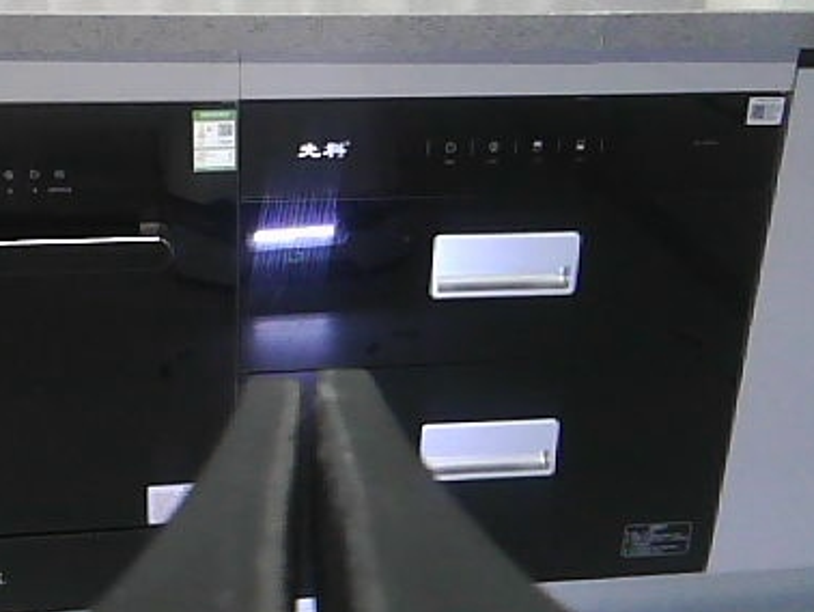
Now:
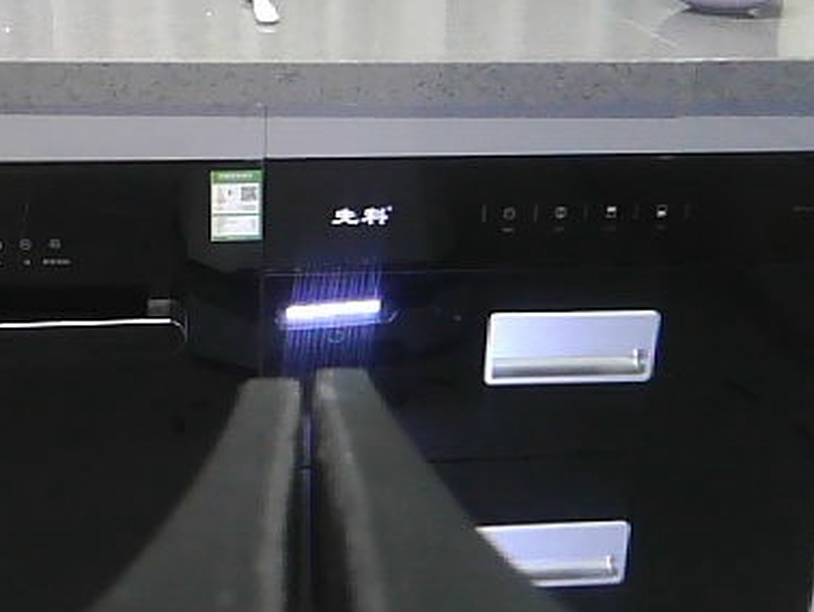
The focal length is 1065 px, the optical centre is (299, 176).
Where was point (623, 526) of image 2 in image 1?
[553, 424]
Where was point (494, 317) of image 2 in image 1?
[438, 239]
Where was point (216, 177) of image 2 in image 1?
[197, 116]
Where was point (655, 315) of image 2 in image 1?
[577, 236]
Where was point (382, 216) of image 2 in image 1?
[341, 150]
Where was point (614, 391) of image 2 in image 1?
[543, 303]
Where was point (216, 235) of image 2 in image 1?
[198, 167]
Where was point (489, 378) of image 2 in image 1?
[435, 292]
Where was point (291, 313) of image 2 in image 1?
[259, 236]
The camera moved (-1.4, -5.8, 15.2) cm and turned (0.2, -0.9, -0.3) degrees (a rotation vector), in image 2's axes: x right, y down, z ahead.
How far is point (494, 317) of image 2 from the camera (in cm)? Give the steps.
Match in image 1: (438, 239)
Lens distortion: small
With the camera's turn undone = (438, 239) rotated by (-0.2, 0.9, 0.3) degrees = (455, 244)
Shift in y = 244 - 317 = -73 px
Pixels from centre = 244 - 176 = 68 px
Depth = (focal length * move down - pixels from centre * move ahead) / shift = (1065 * (-5.8) - 68 * 15.2) / (-73) = (-6177 - 1033.6) / (-73) = -7210.6 / (-73) = 98.8 cm
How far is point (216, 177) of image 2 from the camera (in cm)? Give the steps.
Match in image 1: (197, 116)
Lens distortion: small
With the camera's turn undone = (197, 116) rotated by (-0.2, 0.9, 0.3) degrees = (214, 119)
Shift in y = 119 - 177 = -58 px
Pixels from centre = 119 - 176 = -57 px
Depth = (focal length * move down - pixels from centre * move ahead) / shift = (1065 * (-5.8) - (-57) * 15.2) / (-58) = (-6177 - (-866.4)) / (-58) = -5310.6 / (-58) = 91.6 cm
